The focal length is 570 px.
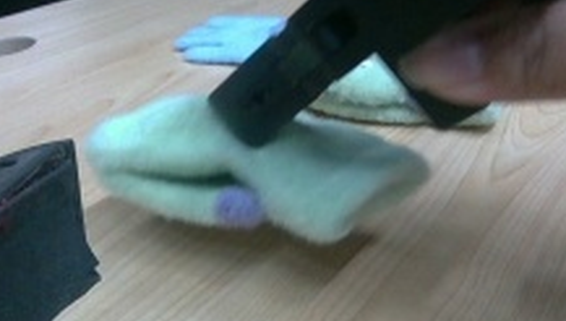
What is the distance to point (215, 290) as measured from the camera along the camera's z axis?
195 millimetres

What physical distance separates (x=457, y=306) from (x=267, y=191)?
0.072m

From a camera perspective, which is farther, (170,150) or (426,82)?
(170,150)

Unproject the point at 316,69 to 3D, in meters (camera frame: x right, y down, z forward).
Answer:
(0.009, -0.023, 0.140)

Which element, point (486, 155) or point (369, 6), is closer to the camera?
point (369, 6)

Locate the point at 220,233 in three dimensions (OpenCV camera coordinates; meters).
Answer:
(-0.024, 0.028, 0.223)

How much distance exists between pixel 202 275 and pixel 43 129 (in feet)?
0.531

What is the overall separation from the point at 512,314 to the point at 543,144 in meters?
0.117

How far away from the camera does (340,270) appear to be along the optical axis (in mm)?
200

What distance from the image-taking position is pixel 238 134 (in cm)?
18.3

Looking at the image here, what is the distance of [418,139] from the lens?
27.8 centimetres

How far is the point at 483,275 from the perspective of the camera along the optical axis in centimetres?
19.3

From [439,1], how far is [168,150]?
111mm

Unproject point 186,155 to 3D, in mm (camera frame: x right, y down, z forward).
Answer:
(-32, -2, 193)

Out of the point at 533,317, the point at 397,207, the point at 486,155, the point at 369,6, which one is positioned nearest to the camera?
the point at 369,6

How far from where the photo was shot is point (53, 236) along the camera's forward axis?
0.090m

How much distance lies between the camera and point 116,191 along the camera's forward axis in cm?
21.0

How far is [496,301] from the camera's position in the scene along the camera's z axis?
0.182m

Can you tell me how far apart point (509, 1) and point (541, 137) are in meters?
0.169

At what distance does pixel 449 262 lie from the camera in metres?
0.199

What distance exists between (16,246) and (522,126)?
0.260 metres

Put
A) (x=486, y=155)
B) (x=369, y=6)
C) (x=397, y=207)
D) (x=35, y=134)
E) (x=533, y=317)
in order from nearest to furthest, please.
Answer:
(x=369, y=6) → (x=533, y=317) → (x=397, y=207) → (x=486, y=155) → (x=35, y=134)
